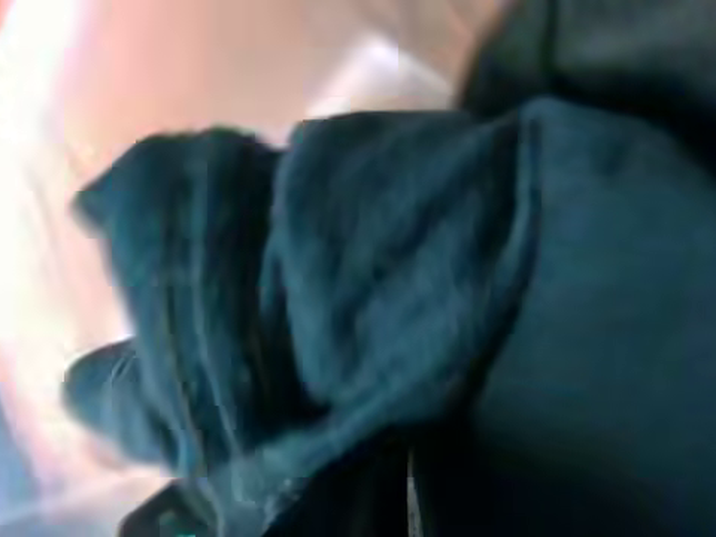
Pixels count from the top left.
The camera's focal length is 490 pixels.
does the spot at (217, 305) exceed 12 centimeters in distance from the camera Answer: no
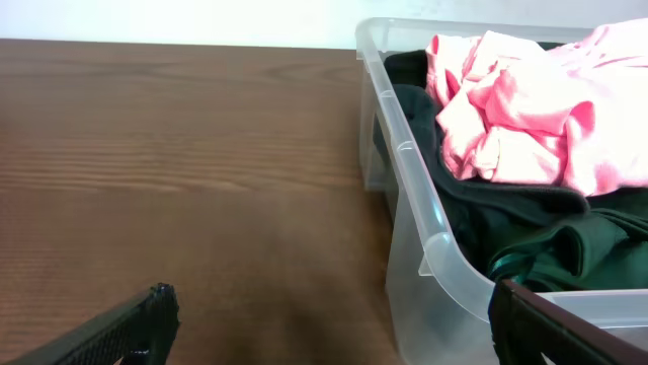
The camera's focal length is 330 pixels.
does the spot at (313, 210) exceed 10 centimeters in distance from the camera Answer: yes
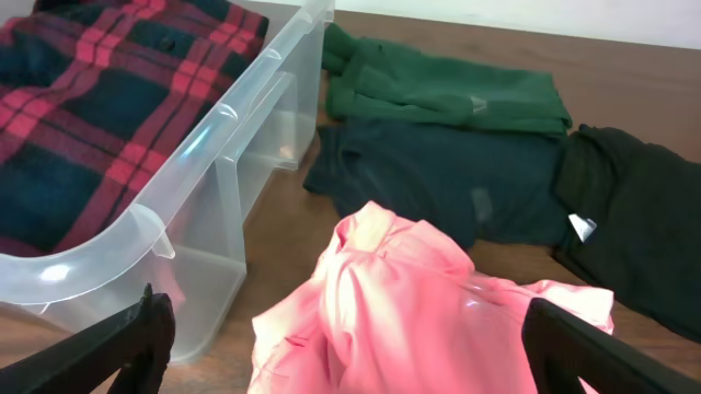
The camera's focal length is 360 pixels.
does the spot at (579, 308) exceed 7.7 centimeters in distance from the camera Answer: yes
